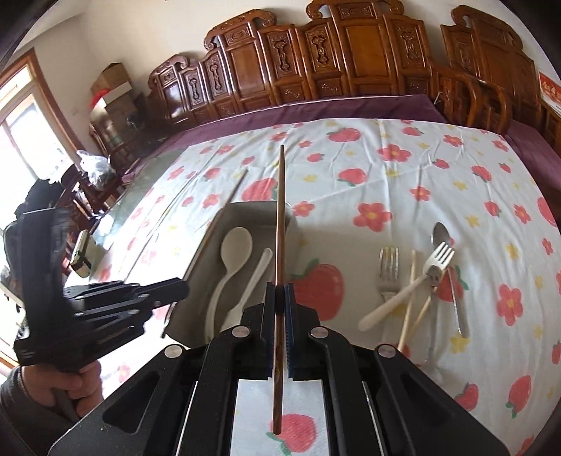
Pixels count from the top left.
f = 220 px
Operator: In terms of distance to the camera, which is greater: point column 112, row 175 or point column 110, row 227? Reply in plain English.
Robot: Point column 112, row 175 is further.
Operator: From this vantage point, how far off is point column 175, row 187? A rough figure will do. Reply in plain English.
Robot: That's 0.55 m.
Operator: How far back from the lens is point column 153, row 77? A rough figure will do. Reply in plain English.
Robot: About 1.20 m from the camera.
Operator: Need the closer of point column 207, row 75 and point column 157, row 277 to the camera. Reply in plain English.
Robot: point column 157, row 277
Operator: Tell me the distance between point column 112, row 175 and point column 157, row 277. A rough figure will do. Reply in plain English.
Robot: Somewhere around 1.67 m.
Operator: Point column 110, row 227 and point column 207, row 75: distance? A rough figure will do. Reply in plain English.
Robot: 1.19 m or so.
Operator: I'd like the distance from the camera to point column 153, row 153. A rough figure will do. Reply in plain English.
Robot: Roughly 1.34 m.
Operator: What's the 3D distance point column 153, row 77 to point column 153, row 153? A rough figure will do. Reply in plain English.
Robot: 0.72 m or so.
